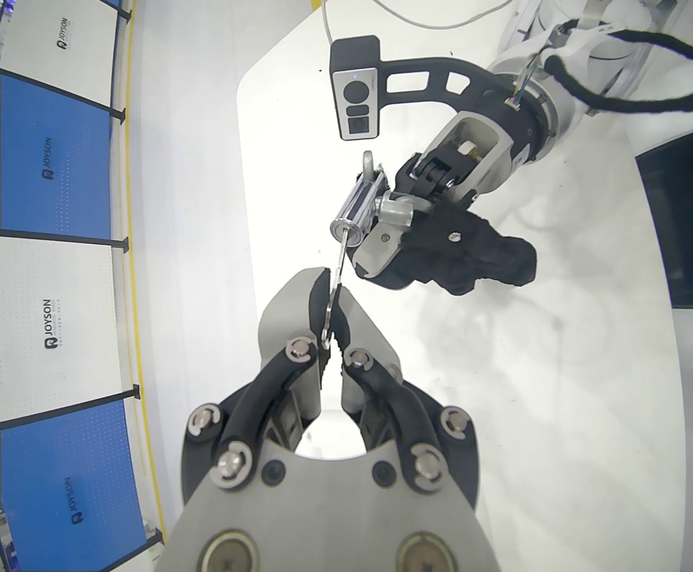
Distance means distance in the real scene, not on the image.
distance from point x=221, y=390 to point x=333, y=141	5.5 feet.
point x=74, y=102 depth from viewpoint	7.3 feet.
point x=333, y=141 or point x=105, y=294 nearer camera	Point x=333, y=141.
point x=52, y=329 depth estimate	6.3 feet.
